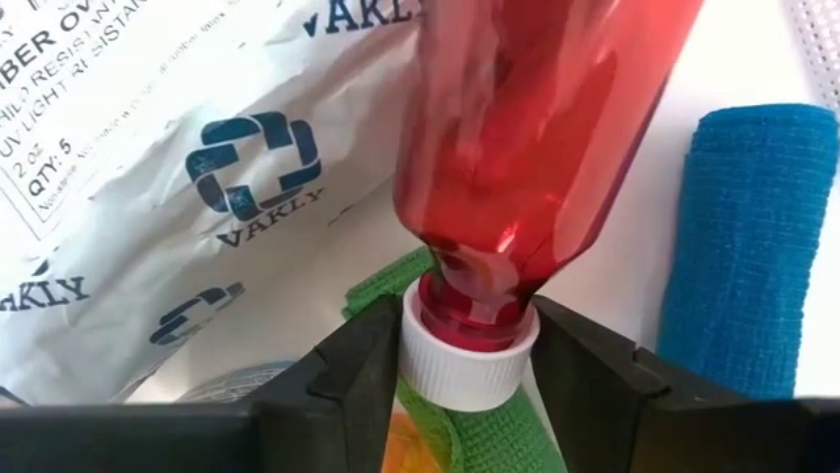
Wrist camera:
**Question:** Seen from the wrist camera, should the robot steer its gripper left or right to retreat from the blue roll?
**Answer:** Left.

**Question:** Sharing only one half of the picture, right or left, which half would mostly leave out the blue roll?
**Answer:** Left.

**Question:** To focus on the green tube instead of the red bottle near (x=538, y=145), should a photographer set the lens nearer or farther?
**Answer:** Farther.

